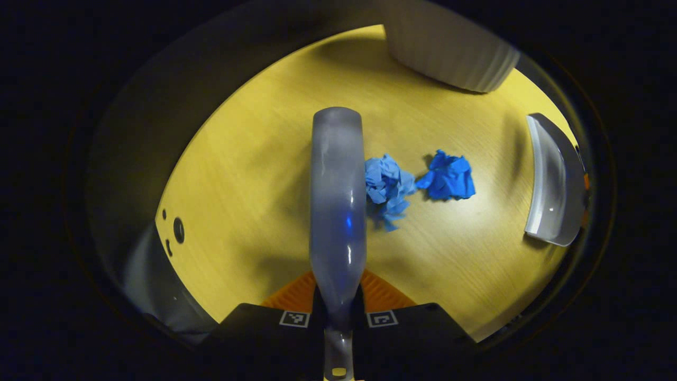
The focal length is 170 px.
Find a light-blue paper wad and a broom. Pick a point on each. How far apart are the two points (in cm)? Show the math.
Light-blue paper wad: pixel (386, 188), depth ≈ 12.5 cm
Broom: pixel (337, 201), depth ≈ 10.7 cm
Gap across the image ≈ 3.9 cm
Depth gap = 12.5 − 10.7 = 1.8 cm
Straight-line distance = √(gap across the image² + depth gap²) = √(3.9² + 1.8²) = 4.3 cm
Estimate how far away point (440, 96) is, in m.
0.145
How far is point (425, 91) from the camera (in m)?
0.149
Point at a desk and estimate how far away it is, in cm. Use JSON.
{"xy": [248, 174], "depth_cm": 17.8}
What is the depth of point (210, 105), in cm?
20.4
